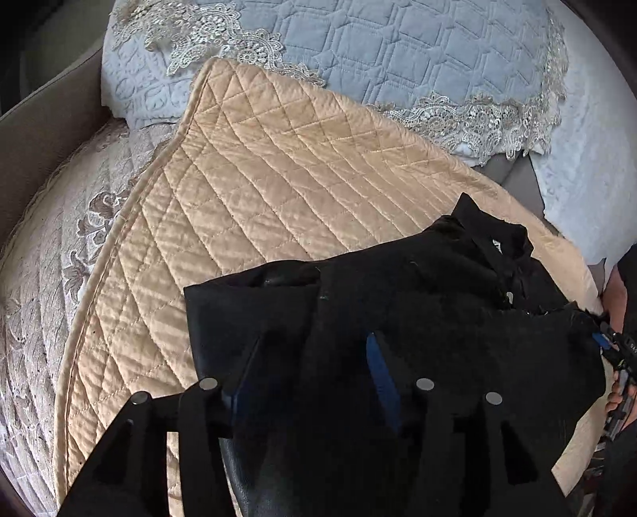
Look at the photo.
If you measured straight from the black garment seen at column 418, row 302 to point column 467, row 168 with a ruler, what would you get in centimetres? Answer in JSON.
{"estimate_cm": 26.0}

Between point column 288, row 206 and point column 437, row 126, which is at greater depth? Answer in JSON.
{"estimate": "point column 437, row 126"}

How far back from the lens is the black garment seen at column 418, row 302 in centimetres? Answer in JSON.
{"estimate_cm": 15.2}

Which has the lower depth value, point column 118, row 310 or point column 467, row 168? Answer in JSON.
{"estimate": "point column 118, row 310"}

